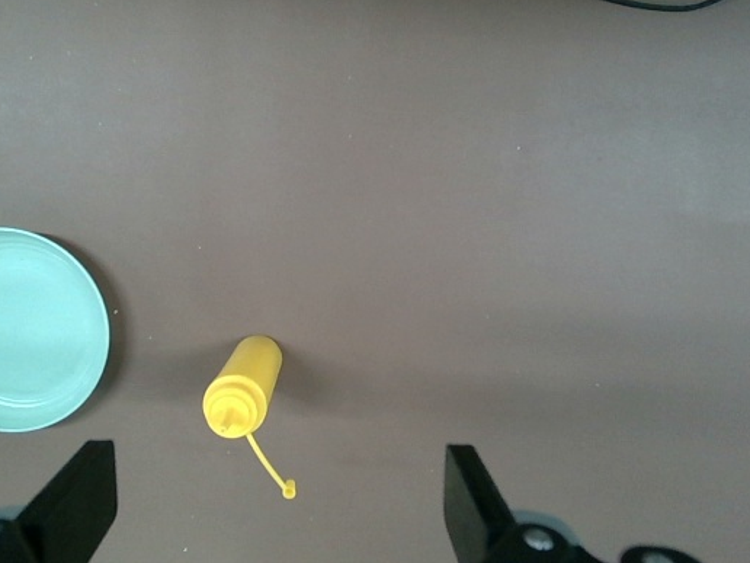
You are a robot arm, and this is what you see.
how far to the yellow squeeze bottle from the fingertips
About 251 mm.

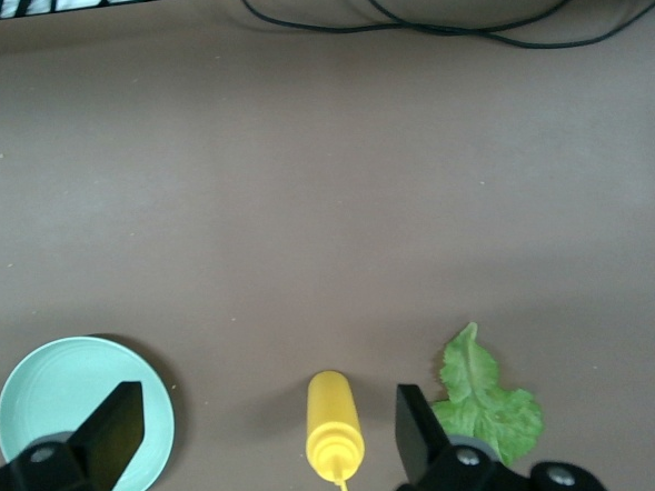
how far to the plate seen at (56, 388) from the fingertips
About 443 mm.

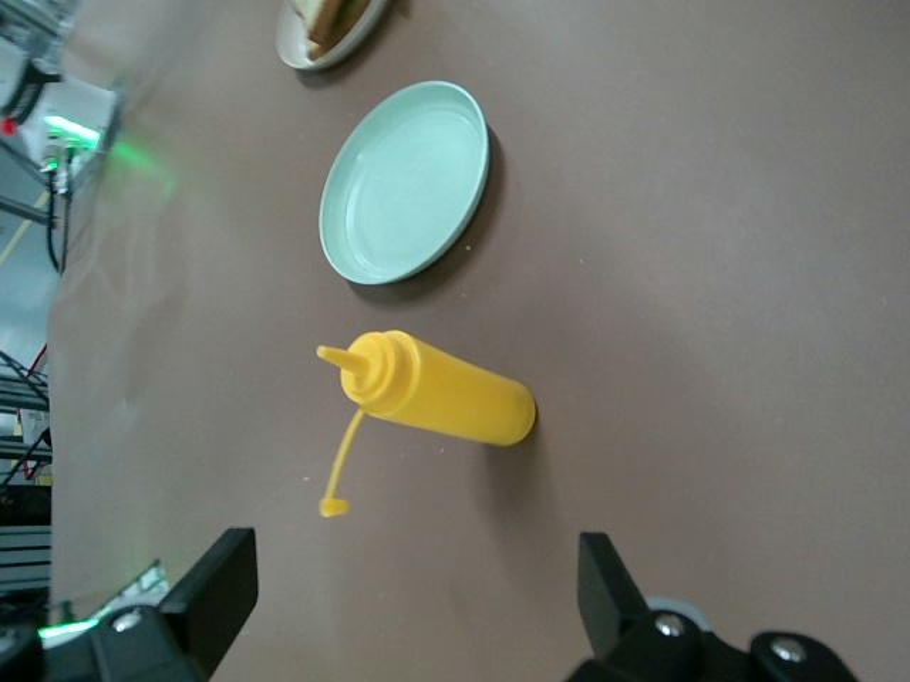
how far to the yellow squeeze bottle from the fingertips
About 121 mm.

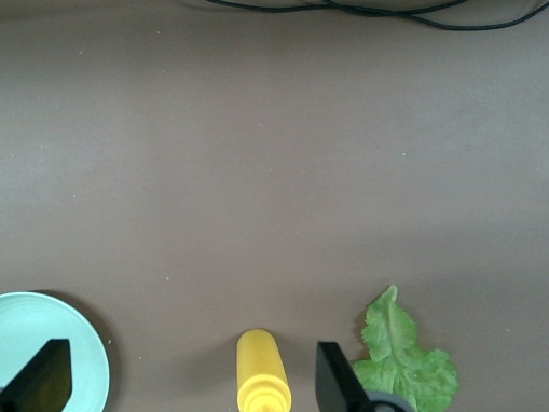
how far to the mint-green plate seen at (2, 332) from the fingertips
About 440 mm.

